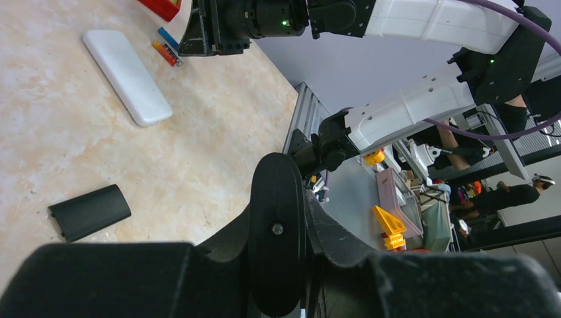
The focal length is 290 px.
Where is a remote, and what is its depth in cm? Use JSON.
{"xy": [108, 44], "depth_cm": 36.0}
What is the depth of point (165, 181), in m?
0.37
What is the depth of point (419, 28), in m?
0.36
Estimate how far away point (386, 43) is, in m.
0.72
